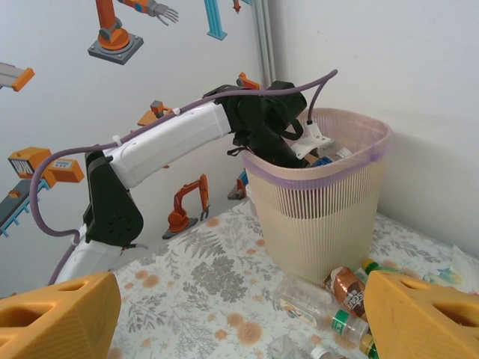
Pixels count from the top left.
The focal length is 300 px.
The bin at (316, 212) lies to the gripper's right.
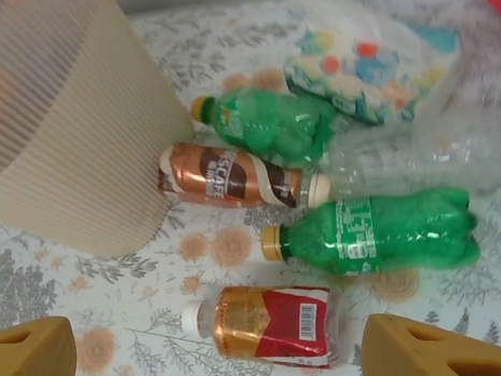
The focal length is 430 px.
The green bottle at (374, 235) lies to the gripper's right.
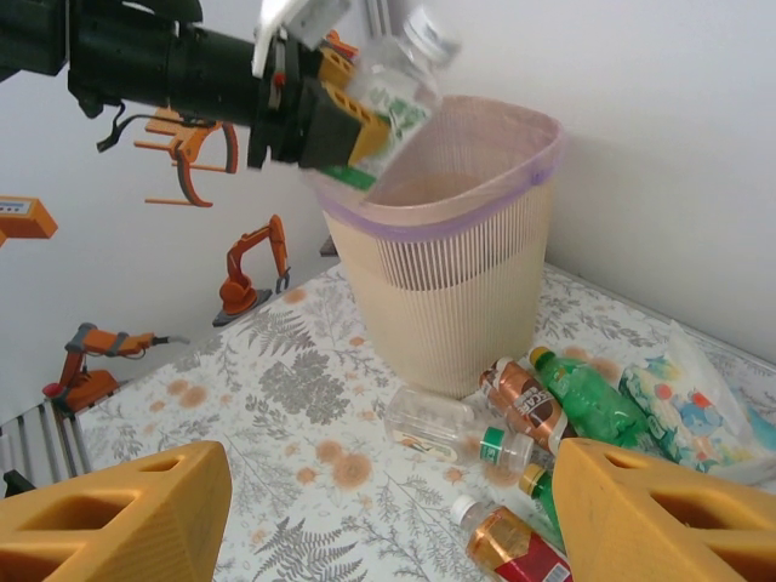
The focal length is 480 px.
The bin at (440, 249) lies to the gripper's right.
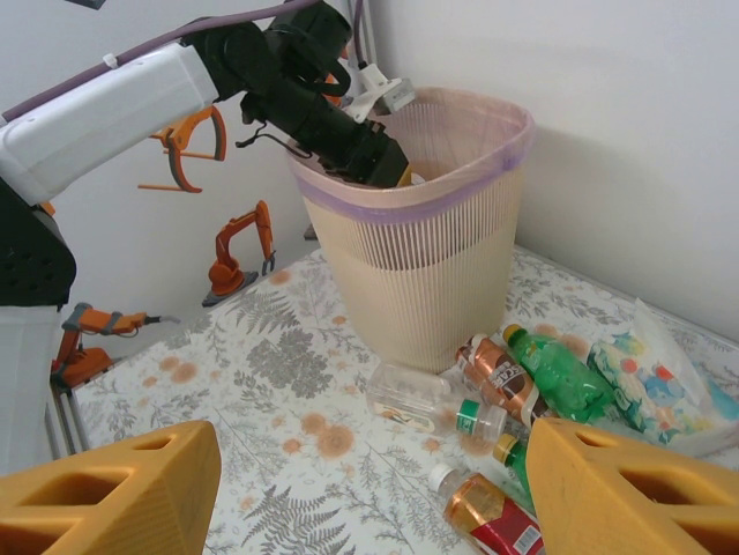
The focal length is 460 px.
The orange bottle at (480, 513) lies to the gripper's right.
